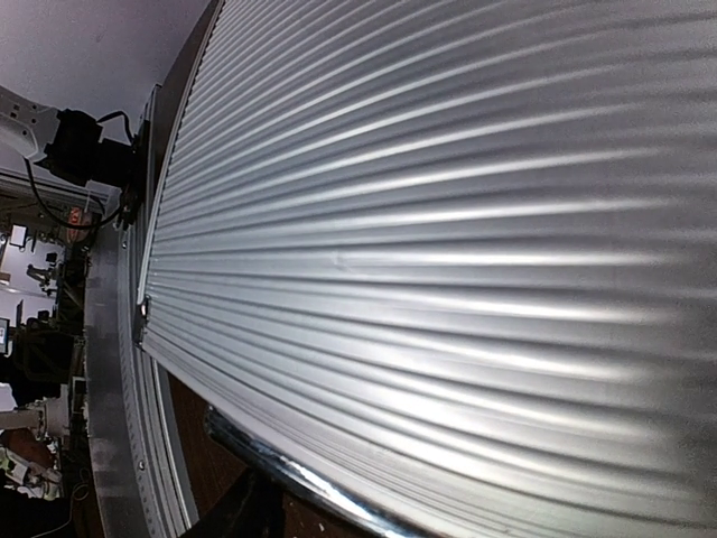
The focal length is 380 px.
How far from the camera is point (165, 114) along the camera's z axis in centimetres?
43.3

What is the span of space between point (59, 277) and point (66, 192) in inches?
129.94

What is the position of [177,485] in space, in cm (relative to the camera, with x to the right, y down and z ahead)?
(-13.9, 16.3, 22.7)

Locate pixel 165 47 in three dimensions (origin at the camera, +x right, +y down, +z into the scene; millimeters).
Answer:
(-344, -379, 520)

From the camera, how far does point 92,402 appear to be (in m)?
0.54

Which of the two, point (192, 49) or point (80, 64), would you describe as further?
point (80, 64)

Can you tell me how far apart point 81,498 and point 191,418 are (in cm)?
87.6

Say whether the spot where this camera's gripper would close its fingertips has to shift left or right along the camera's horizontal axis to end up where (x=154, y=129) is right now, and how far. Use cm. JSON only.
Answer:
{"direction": "left", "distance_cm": 30.3}

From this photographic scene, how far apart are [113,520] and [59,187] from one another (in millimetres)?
657

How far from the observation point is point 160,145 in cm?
40.4

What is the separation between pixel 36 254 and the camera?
284.3 centimetres

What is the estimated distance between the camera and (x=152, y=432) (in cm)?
27.3

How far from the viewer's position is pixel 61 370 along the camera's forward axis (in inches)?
74.57

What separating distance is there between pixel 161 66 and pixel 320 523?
2.337 ft

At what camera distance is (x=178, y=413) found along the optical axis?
0.24 meters

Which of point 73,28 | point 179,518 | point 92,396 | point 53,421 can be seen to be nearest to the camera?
point 179,518

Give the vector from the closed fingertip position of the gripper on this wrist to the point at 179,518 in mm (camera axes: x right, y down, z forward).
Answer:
(-141, 136, 128)

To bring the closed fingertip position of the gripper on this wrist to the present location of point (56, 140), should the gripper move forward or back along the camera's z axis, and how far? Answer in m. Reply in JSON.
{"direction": "forward", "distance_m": 0.252}

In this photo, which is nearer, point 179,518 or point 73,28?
point 179,518

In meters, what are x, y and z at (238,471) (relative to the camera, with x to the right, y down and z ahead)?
(-0.066, 0.107, 0.173)

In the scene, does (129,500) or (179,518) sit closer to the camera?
(179,518)

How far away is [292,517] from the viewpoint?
0.14 meters

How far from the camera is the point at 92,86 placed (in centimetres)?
51.9

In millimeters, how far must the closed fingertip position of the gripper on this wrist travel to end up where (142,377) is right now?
303

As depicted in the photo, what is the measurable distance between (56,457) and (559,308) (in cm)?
118.8

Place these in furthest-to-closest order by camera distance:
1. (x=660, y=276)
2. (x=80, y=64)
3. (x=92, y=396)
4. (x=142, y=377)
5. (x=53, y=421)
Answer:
(x=53, y=421), (x=92, y=396), (x=80, y=64), (x=142, y=377), (x=660, y=276)

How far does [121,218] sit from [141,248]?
0.17 m
